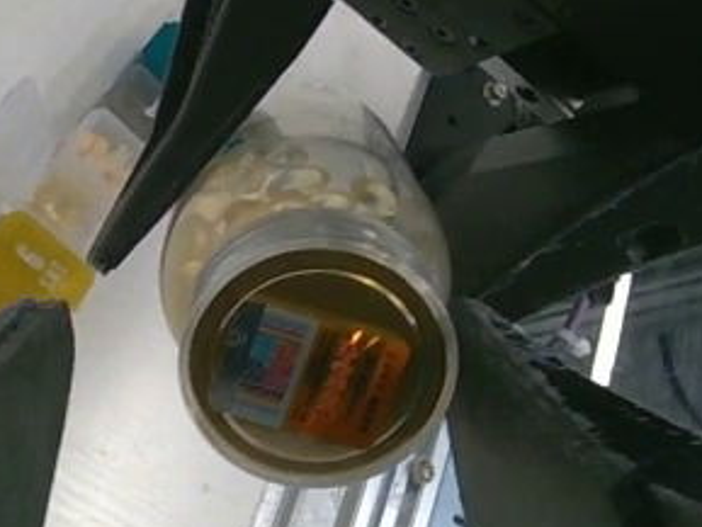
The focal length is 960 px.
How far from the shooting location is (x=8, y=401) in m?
0.114

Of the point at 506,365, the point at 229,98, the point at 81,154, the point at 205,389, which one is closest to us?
the point at 506,365

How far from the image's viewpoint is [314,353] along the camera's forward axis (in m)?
0.135

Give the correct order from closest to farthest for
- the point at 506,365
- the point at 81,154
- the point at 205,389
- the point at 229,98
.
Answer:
the point at 506,365, the point at 205,389, the point at 229,98, the point at 81,154

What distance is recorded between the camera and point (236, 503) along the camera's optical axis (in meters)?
0.390

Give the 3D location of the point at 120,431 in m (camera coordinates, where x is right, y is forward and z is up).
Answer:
(-0.089, 0.365, -0.064)

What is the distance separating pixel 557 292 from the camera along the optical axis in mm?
175

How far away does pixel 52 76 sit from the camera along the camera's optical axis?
37.9 cm

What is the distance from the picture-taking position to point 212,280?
132 mm

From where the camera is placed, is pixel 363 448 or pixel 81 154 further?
pixel 81 154

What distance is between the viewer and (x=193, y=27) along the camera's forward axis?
196 mm

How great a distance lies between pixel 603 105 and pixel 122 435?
9.36 inches

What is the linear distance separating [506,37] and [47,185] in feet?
0.736

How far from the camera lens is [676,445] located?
0.301 feet

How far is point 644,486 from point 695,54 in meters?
0.098

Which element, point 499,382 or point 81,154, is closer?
point 499,382

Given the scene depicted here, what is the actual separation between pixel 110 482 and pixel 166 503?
25mm

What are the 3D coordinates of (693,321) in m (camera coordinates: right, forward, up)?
(0.216, 0.633, -0.036)

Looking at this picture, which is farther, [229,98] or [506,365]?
[229,98]

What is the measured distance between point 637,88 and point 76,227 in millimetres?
244

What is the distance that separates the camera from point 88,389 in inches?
14.17

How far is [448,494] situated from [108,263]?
319 mm

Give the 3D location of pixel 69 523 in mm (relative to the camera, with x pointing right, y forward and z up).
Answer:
(-103, 344, -95)
